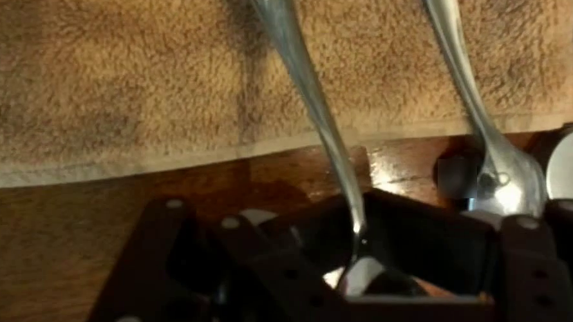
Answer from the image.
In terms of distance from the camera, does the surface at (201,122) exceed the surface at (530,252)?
yep

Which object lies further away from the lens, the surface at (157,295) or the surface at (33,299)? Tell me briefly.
The surface at (33,299), I'd say.

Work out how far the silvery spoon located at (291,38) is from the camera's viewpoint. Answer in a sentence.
The depth is 6.6 inches.

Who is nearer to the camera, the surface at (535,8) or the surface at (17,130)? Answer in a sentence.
Pretty sure it's the surface at (17,130).

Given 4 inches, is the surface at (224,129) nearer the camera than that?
nope

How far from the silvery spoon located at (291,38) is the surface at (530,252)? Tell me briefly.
Best guess: 4.0 inches.

